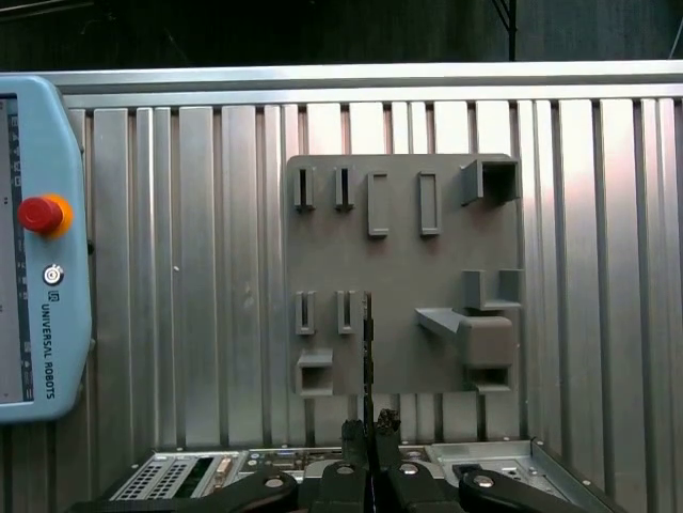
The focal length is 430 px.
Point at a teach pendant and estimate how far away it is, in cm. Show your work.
Position in the image: (32, 246)
Opposite edges: (45, 80), (45, 419)
Span in pixels = 419 - 80 = 339 px
Actual span ≈ 28.6 cm
Depth = focal length × actual span / span in pixels = 430 × 28.6 / 339 = 36.3 cm
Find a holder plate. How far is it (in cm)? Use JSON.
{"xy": [406, 278], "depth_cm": 38.4}
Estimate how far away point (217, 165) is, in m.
0.39
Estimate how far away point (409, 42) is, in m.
1.24
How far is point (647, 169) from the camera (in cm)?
39.7
